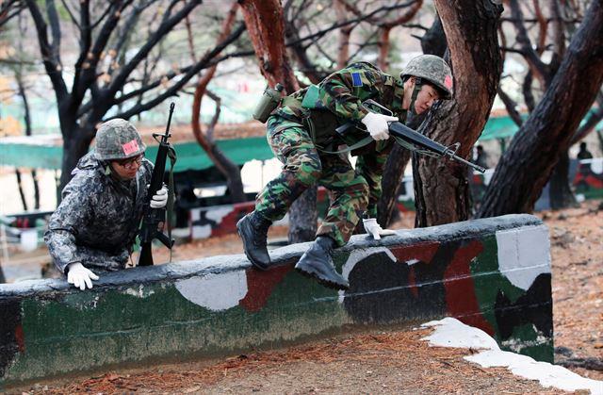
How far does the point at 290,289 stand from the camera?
5215 mm

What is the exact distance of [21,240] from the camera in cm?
1744

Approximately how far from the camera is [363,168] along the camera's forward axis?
542 cm

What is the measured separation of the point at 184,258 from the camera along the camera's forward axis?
49.3ft

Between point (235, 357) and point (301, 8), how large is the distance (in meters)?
9.72

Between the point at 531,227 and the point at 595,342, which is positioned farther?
the point at 595,342

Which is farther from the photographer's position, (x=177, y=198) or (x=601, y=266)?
(x=177, y=198)

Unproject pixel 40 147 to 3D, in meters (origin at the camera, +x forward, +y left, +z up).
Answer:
(17.94, 5.43, 1.04)

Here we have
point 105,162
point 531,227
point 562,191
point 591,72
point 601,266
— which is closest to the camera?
point 105,162

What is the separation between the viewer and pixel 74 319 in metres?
4.71

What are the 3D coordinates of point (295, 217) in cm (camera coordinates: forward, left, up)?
(971, 7, -22)

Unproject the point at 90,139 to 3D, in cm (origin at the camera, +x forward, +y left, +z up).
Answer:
(1191, 292, 81)

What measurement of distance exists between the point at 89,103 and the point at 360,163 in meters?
8.38

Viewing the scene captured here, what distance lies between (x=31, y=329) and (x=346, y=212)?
1.87 meters

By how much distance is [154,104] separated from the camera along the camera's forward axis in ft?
39.0

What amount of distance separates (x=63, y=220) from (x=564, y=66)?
4757 mm

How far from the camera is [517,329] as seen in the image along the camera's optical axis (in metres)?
5.97

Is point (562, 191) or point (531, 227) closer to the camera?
point (531, 227)

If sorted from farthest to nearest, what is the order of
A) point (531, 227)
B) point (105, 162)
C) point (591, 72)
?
point (591, 72), point (531, 227), point (105, 162)

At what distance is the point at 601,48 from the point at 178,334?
455cm

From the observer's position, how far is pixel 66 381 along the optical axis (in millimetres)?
4727

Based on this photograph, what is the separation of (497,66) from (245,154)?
45.6 feet

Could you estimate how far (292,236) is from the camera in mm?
9805
